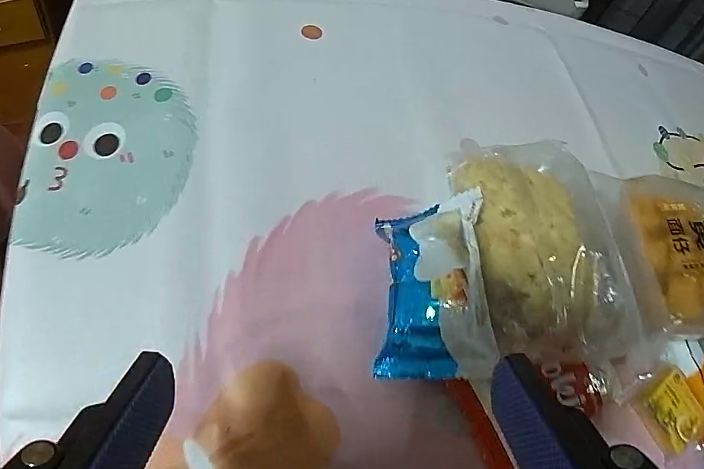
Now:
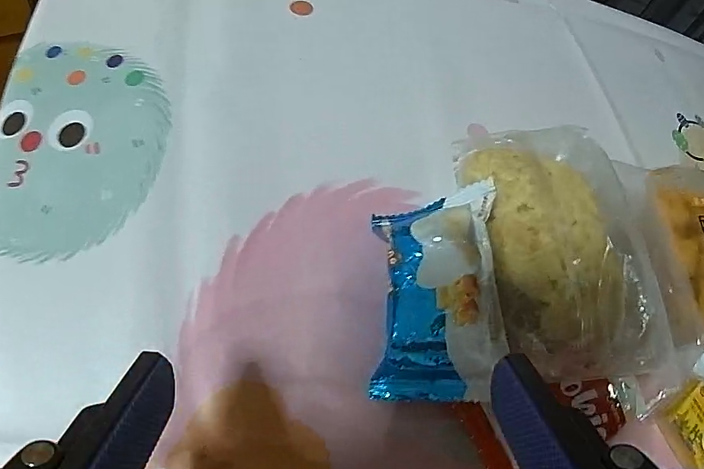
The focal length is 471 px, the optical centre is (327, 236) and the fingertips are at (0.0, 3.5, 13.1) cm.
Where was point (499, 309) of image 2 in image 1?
[485, 299]
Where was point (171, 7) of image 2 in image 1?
[194, 29]
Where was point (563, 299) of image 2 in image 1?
[540, 291]
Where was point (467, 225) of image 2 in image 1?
[457, 227]
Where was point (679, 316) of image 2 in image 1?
[648, 308]
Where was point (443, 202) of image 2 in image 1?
[437, 208]
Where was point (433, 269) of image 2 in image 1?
[428, 264]
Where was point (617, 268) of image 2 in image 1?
[589, 265]
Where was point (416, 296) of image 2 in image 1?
[413, 288]
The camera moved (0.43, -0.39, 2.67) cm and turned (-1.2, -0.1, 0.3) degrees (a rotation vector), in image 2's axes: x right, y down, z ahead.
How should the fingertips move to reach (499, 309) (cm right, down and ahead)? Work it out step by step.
In image 1: (485, 299)
Lens distortion: small
With the camera's turn undone = (485, 299) rotated by (1.2, 0.1, -0.3) degrees = (486, 288)
Parallax in y = 288 - 309 = -21 px
Pixels from centre = 288 - 236 = 52 px
Depth = (focal length * move down - pixels from centre * move ahead) / parallax = (471 * (-0.39) - 52 * 2.67) / (-21) = (-183.69 - 138.84) / (-21) = -322.53 / (-21) = 15.4 cm
Right of the camera ~ 6.0 cm
Down from the camera ~ 2.5 cm
From the fingertips = (right, down, depth) - fingertips = (6.0, 2.5, 15.4) - (0.0, 3.5, 13.1) = (6.0, -1.0, 2.3) cm
Between the fingers? no
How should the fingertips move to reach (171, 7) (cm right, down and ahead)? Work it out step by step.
In image 1: (194, 29)
Lens distortion: too large to triangulate
Depth ~ 22.0 cm
Right of the camera ~ -8.3 cm
Down from the camera ~ -12.2 cm
From the fingertips = (right, down, depth) - fingertips = (-8.3, -12.2, 22.0) - (0.0, 3.5, 13.1) = (-8.3, -15.7, 8.9) cm
Between the fingers? no
